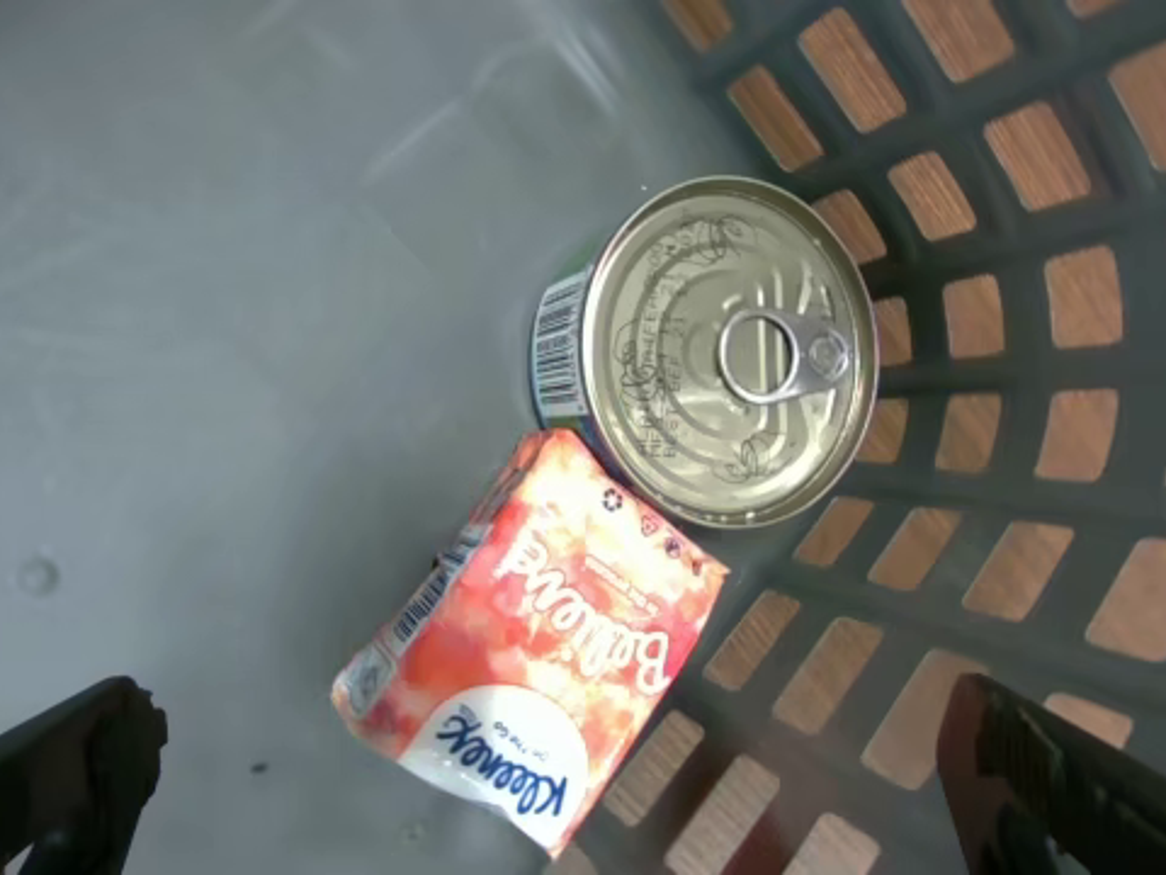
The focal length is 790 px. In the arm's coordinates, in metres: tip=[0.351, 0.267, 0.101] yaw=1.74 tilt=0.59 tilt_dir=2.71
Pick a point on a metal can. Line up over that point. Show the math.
Metal can: at (705, 331)
Where the gripper would land: (445, 632)
Gap right in the image ≈ 0.057 m
Gap up in the image ≈ 0.058 m
Image right, in the arm's axes = (cos(yaw), sin(yaw)) = (cos(1.74), sin(1.74)) = (-0.168, 0.986)
Image up, in the arm's axes = (-sin(yaw), cos(yaw)) = (-0.986, -0.168)
Move = gap right * image right + gap up * image up = 0.057 * (-0.168, 0.986) + 0.058 * (-0.986, -0.168) = (-0.067, 0.046) m
Target = tip + move = (0.351, 0.267) + (-0.067, 0.046) = (0.284, 0.313) m
Length of the move = sqrt((-0.067)^2 + 0.046^2) = 0.081 m
Lined up before moving (within 0.02 m)? 0.081 >= 0.02, so no
